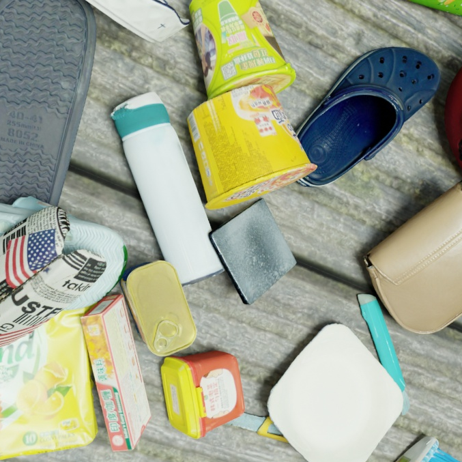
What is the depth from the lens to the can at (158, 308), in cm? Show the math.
Edge pixels: (142, 264), (176, 352)
Actual size parallel to the image plane: about 10.8 cm
Size in pixels = sqrt((176 - 142)^2 + (352 - 264)^2) = 94 px
Focal length: about 630 px
Distance = focal length * actual size / size in pixels = 630 * 10.8 / 94 = 72.4 cm
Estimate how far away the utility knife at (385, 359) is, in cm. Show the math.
Edge pixels: (364, 294), (408, 409)
Actual size parallel to the image plane: about 17.0 cm
Size in pixels = sqrt((408 - 364)^2 + (409 - 294)^2) = 123 px
Distance = focal length * actual size / size in pixels = 630 * 17.0 / 123 = 87.1 cm
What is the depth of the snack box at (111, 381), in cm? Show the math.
Edge pixels: (100, 299), (134, 447)
Actual size parallel to the image plane: about 16.9 cm
Size in pixels = sqrt((134 - 100)^2 + (447 - 299)^2) = 152 px
Distance = focal length * actual size / size in pixels = 630 * 16.9 / 152 = 70.0 cm
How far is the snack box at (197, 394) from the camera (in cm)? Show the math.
Edge pixels: (201, 352), (201, 437)
Actual size parallel to the image plane: about 10.0 cm
Size in pixels = 437 - 352 = 85 px
Distance = focal length * actual size / size in pixels = 630 * 10.0 / 85 = 74.1 cm
